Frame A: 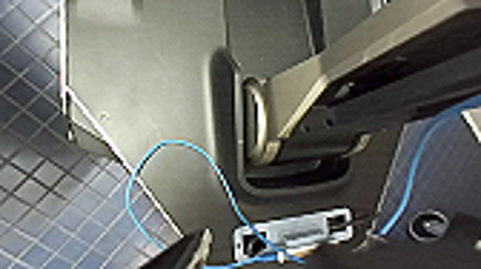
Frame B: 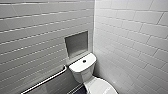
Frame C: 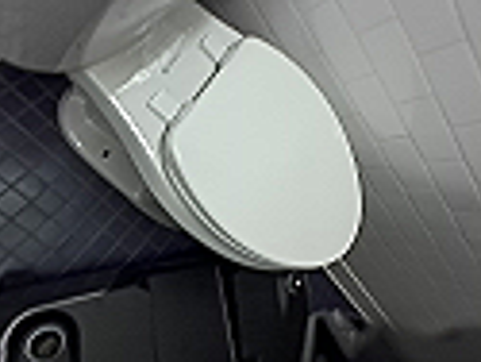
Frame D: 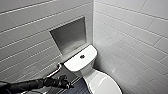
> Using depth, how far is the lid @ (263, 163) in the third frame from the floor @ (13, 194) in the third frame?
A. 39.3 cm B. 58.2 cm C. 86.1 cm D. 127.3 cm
B.
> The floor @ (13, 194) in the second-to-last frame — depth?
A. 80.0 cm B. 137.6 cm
A.
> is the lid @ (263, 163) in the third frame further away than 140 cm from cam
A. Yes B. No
B.
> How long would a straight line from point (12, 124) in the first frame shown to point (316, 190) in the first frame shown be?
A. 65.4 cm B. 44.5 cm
A.
